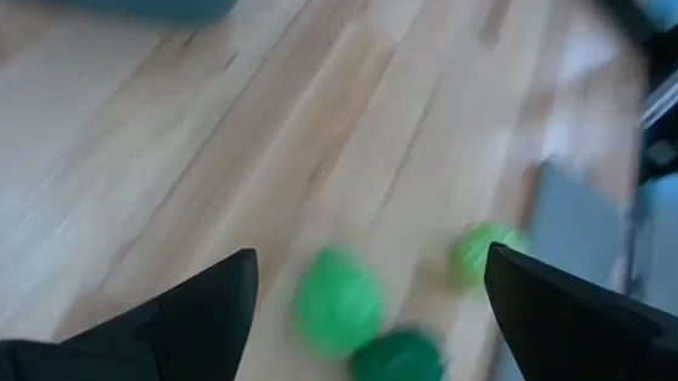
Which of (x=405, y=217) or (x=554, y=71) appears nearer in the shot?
(x=405, y=217)

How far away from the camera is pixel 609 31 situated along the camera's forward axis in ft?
1.711

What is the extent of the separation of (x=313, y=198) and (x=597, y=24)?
0.487 metres

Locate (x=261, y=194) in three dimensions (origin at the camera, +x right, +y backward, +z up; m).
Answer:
(-0.048, -0.239, -0.003)

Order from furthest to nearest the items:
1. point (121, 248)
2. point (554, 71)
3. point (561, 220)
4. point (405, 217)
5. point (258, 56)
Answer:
point (554, 71) > point (561, 220) > point (405, 217) > point (258, 56) > point (121, 248)

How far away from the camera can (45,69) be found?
0.656 ft

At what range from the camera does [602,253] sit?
366mm

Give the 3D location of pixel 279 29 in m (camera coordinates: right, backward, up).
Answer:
(-0.042, -0.275, 0.113)

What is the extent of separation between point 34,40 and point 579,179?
43.5 cm

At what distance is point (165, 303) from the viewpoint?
72mm

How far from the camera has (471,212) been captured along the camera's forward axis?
1.045 ft

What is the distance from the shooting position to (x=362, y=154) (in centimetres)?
28.2

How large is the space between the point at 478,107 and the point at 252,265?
0.310 meters

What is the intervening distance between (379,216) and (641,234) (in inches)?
13.60

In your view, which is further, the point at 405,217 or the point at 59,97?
the point at 405,217

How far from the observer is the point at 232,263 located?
93 mm

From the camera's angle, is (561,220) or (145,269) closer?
(145,269)

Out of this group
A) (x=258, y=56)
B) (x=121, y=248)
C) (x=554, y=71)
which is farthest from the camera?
(x=554, y=71)

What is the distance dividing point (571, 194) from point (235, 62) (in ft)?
1.041

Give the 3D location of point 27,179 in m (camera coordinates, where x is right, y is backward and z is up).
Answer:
(-0.151, -0.185, 0.006)

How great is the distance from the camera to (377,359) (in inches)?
8.50

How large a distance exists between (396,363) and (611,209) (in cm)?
30.3

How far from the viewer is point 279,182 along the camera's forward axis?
0.246 meters
